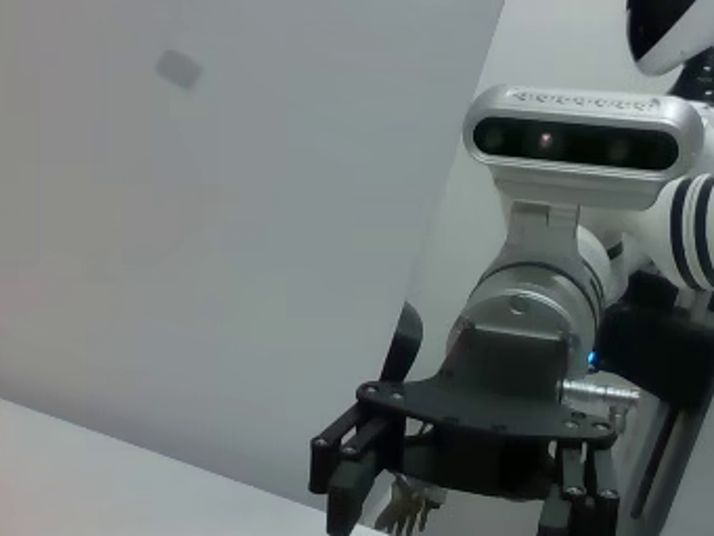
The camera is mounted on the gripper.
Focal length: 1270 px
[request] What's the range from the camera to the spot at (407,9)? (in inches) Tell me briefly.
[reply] The range from the camera to the spot at (407,9) is 35.1 inches.
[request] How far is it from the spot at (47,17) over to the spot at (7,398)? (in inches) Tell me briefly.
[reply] The distance of the spot at (47,17) from the spot at (7,398) is about 11.0 inches.
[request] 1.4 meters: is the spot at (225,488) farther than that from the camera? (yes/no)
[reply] No.
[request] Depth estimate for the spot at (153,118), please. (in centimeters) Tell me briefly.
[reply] The camera is separated from the spot at (153,118) by 90.2 centimeters.
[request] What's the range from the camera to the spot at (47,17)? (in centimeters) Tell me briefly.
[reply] The z-distance from the camera to the spot at (47,17) is 89.3 centimeters.
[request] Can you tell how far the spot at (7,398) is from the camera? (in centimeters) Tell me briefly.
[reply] The distance from the camera to the spot at (7,398) is 92.9 centimeters.
